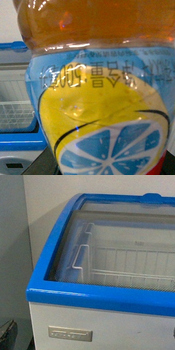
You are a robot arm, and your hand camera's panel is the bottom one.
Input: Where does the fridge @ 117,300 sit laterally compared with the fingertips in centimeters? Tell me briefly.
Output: Just about 4.5 cm right.
